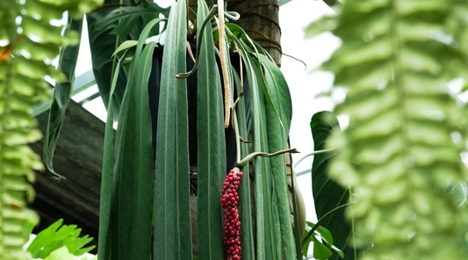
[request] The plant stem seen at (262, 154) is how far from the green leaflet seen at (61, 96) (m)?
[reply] 0.551 m.
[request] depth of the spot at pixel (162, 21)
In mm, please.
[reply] 2864 mm.
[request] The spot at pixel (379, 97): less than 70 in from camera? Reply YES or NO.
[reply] YES.
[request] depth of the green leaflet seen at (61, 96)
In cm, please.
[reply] 225.3 cm.
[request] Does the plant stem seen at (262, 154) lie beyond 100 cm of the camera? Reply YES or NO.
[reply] YES.
